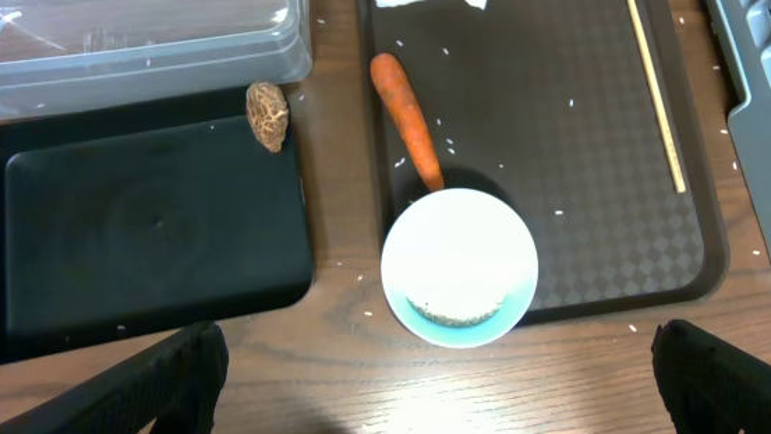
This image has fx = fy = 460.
* **fingertips → the carrot at column 388, row 73:** 33 cm
* **left or right the bowl at column 459, row 228:** right
* **the bowl at column 459, row 228 distance from lens:** 37 cm
